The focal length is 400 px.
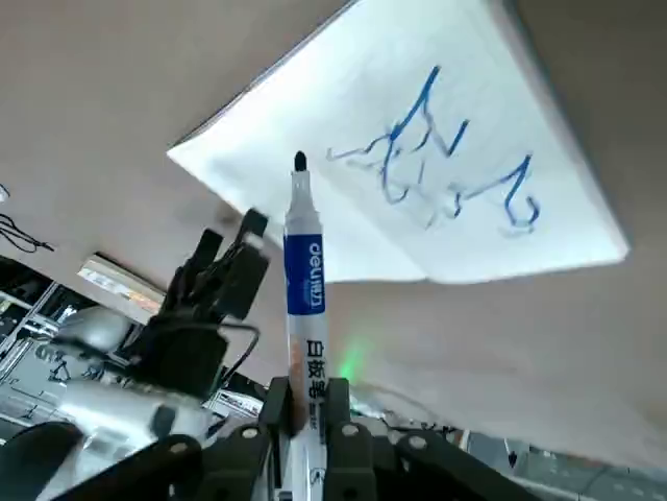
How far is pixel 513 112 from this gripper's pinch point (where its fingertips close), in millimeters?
158

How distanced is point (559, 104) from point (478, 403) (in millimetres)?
556

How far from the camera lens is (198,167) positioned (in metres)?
0.339

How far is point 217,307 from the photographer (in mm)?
318

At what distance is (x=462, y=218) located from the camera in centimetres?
26.7

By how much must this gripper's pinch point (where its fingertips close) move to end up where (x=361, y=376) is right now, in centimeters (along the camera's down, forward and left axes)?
(18.7, 63.0, -6.0)

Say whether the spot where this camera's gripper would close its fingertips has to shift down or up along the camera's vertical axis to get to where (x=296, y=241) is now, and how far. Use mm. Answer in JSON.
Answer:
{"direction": "up", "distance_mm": 58}

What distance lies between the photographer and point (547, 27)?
0.531 feet

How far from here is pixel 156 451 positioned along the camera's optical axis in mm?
100

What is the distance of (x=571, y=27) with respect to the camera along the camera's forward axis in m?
0.159

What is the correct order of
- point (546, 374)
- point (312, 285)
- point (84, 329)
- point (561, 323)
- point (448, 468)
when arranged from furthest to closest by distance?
point (546, 374)
point (561, 323)
point (84, 329)
point (312, 285)
point (448, 468)

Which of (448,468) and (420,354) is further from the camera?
(420,354)

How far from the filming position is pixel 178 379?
1.051 feet

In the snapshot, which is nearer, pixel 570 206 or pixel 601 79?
pixel 601 79

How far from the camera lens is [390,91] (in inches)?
8.11

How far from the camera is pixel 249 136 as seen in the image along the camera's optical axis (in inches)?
10.88

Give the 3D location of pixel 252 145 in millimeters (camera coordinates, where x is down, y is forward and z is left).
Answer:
(-75, 285, 58)

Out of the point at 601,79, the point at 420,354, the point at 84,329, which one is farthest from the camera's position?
the point at 420,354

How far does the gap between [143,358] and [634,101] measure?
34.3cm

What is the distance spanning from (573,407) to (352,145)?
1.486 ft

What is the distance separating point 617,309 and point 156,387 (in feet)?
1.151

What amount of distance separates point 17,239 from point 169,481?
108.7 centimetres

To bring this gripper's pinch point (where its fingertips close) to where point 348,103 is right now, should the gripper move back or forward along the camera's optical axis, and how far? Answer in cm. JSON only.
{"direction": "forward", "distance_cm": 6.7}

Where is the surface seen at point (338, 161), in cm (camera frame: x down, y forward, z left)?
(-6.0, 26.4, -0.2)

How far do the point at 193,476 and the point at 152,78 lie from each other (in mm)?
280

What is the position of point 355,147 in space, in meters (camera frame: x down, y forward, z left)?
(-0.064, 0.248, -0.013)

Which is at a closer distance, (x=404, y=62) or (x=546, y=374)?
(x=404, y=62)
